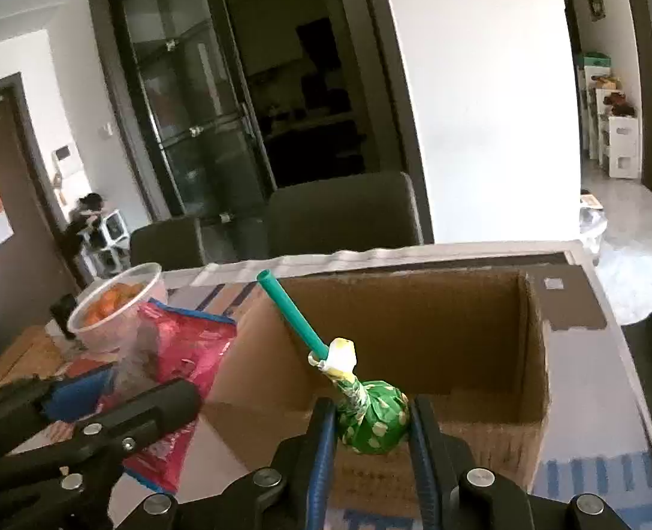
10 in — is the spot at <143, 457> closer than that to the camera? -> Yes.
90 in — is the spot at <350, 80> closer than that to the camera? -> Yes.
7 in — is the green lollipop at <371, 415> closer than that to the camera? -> Yes.
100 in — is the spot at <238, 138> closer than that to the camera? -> Yes.
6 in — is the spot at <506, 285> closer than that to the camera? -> No.
